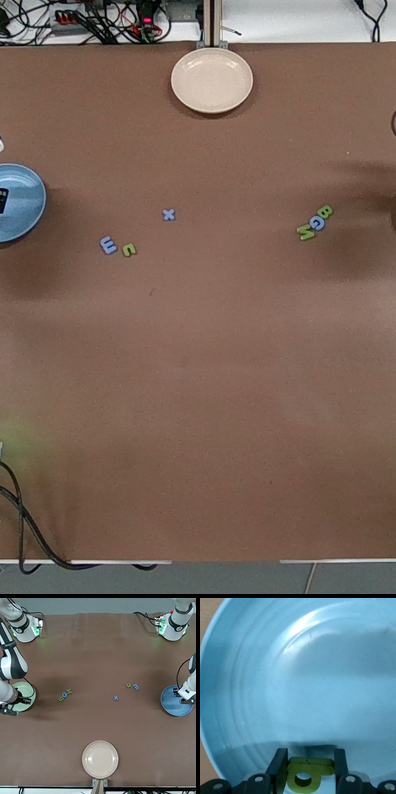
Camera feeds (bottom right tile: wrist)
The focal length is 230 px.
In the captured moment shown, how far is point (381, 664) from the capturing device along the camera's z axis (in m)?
0.140

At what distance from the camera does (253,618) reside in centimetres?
14.1

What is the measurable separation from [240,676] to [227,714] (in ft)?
0.095

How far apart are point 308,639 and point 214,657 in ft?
0.196

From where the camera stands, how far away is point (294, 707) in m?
0.160

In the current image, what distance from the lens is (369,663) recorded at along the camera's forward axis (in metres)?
0.142

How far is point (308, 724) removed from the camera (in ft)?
0.530

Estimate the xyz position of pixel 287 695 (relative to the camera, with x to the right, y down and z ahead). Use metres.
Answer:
(-0.007, -0.001, 0.158)

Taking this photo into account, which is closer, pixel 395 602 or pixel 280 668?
pixel 395 602

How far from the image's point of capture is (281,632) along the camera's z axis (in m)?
0.146

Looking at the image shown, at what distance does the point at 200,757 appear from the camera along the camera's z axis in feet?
0.642

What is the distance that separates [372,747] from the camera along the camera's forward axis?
157mm

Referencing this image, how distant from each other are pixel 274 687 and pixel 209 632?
52mm

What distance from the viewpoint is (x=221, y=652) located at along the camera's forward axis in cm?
14.7

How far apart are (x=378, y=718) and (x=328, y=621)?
74 millimetres

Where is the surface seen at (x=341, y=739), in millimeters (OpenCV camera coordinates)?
(31, 31, 160)

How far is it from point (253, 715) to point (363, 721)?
78mm

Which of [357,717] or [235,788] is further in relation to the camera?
[357,717]

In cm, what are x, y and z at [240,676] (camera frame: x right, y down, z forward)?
(-3.9, -1.4, 15.7)

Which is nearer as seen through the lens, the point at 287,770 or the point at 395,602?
the point at 395,602

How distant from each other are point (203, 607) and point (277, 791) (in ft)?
0.426
